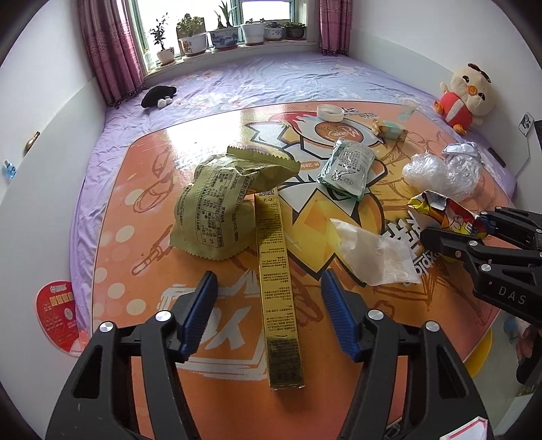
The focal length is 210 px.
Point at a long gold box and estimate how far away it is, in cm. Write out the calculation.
Location: (276, 271)
Endpoints: (260, 290), (291, 287)
Apparent span = √((291 − 260)² + (290 − 287)²) = 31 px
Actual span ≈ 1.7 cm
Distance = focal length × actual span ÷ apparent span = 210 × 1.7 ÷ 31 = 11.5 cm
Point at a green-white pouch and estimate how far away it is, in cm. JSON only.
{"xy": [349, 166], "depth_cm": 17.5}
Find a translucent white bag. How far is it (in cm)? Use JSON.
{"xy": [373, 257], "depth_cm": 12.4}
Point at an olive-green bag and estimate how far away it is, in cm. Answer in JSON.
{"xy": [217, 210], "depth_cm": 10.8}
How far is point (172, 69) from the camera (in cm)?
109.9
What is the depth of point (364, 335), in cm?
6.6
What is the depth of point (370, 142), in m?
0.22
